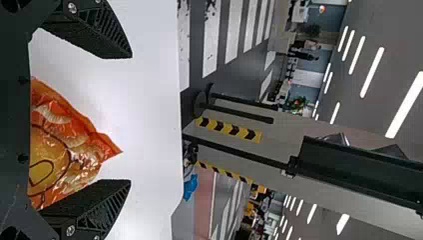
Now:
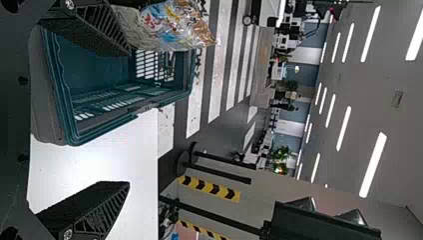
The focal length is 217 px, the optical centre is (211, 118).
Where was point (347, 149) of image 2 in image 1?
[374, 95]
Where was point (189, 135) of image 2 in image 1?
[205, 74]
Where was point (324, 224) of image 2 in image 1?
[359, 158]
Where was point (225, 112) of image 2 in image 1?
[243, 54]
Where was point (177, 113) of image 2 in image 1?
[192, 46]
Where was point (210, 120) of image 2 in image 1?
[226, 61]
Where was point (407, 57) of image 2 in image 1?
out of view
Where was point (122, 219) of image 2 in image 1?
[137, 113]
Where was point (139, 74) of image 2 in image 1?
out of view
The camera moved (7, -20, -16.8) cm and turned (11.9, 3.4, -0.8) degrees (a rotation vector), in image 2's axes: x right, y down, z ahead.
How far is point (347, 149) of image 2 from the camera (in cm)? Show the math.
Match in image 1: (374, 95)
Lens distortion: small
With the camera's turn undone = (374, 95) rotated by (-11.9, -3.4, 0.8) degrees = (355, 142)
Parallax in x = 355 - 347 = 8 px, too small to triangulate
Depth ≈ 514.7 cm
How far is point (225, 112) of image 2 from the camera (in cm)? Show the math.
Match in image 1: (243, 54)
Lens distortion: small
With the camera's turn undone = (243, 54) rotated by (-11.9, -3.4, 0.8) degrees = (229, 101)
Parallax in y = 101 - 112 = -11 px
Pixels from centre = 101 - 118 = -17 px
Depth = (focal length * move down - pixels from centre * move ahead) / parallax = (217 * (-20) - (-17) * (-16.8)) / (-11) = (-4340 - 285.6) / (-11) = -4625.6 / (-11) = 420.5 cm
